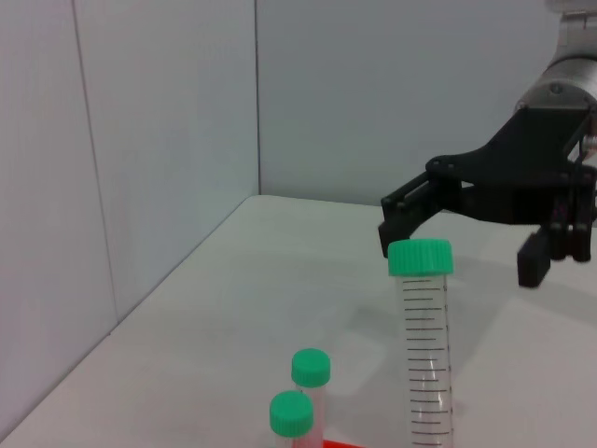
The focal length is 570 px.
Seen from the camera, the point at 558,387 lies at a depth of 46.2 cm.
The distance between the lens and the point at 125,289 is 53.6 cm.
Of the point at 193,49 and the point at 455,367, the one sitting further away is the point at 193,49.
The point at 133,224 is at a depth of 53.4 cm.
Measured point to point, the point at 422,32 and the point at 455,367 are 42.6 cm apart.
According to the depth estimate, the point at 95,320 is 49.6 cm from the camera.
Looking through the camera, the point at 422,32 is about 71.0 cm away.
